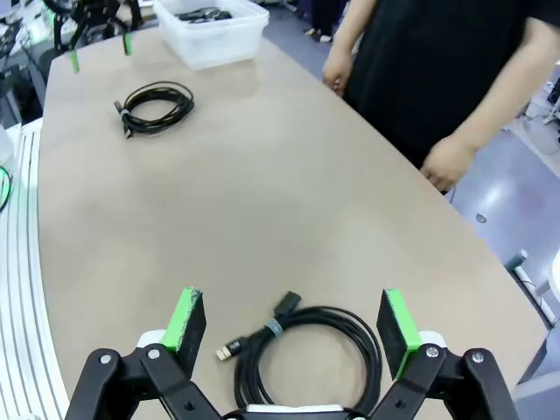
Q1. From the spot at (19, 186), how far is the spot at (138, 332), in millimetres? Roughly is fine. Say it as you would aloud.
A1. five hundred ninety-one millimetres

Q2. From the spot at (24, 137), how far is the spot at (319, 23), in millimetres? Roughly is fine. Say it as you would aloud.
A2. three thousand one hundred ninety-three millimetres

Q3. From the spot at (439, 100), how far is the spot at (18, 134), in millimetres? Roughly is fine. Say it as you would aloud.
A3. one thousand one hundred ten millimetres

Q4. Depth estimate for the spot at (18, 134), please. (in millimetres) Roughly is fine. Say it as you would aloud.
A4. six hundred eighty-two millimetres

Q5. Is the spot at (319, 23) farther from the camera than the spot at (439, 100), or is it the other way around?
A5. the spot at (319, 23)

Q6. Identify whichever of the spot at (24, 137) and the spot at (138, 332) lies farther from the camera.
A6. the spot at (24, 137)

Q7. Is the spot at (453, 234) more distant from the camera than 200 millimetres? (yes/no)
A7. yes

